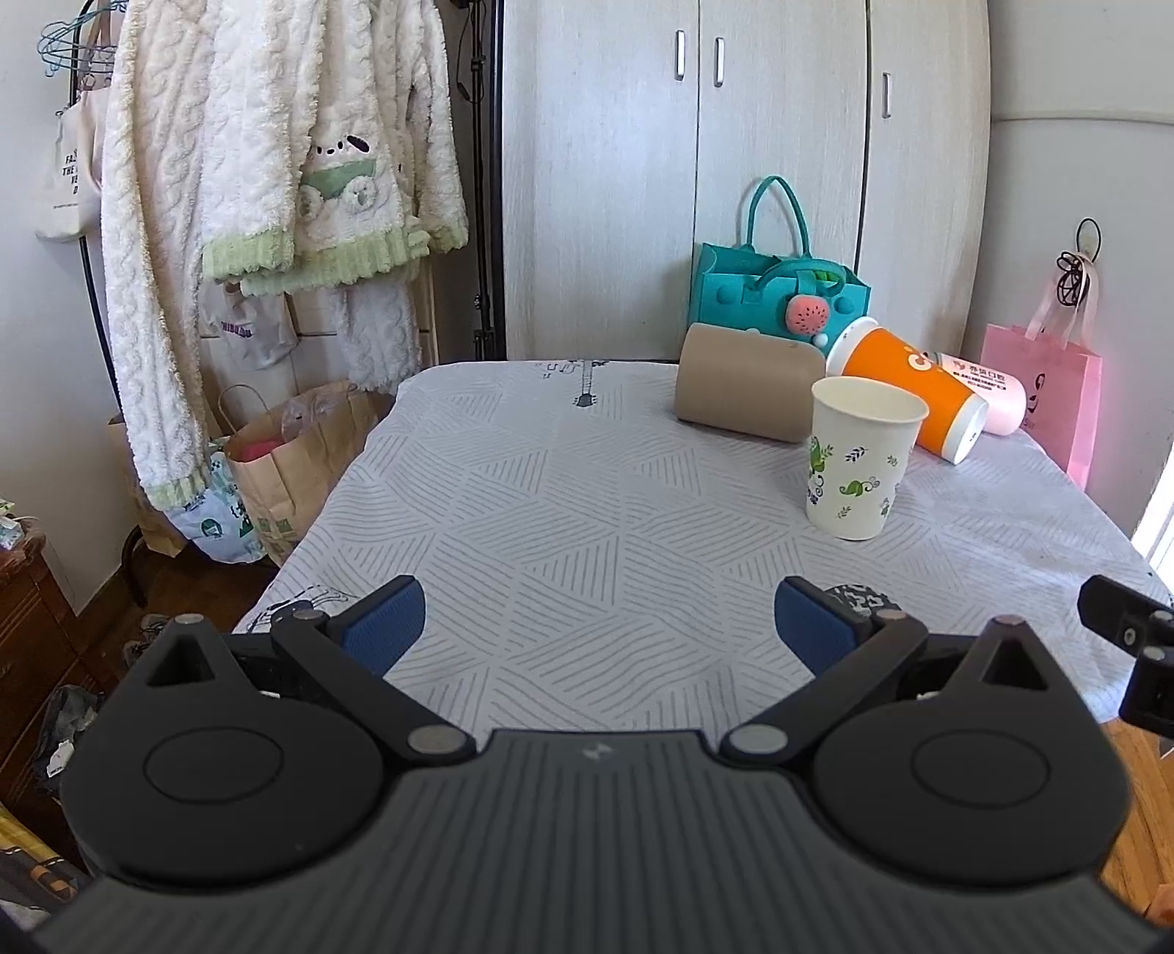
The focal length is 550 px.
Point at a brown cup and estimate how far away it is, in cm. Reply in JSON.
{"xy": [748, 382], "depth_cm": 36.9}
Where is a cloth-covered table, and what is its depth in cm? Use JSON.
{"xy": [587, 514], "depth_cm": 31.2}
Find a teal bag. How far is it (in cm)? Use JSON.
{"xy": [777, 294], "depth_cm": 79.5}
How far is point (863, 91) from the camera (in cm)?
79.9
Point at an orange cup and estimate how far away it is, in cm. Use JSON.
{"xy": [920, 376], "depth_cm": 37.8}
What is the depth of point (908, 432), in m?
0.25
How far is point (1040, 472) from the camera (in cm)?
37.1
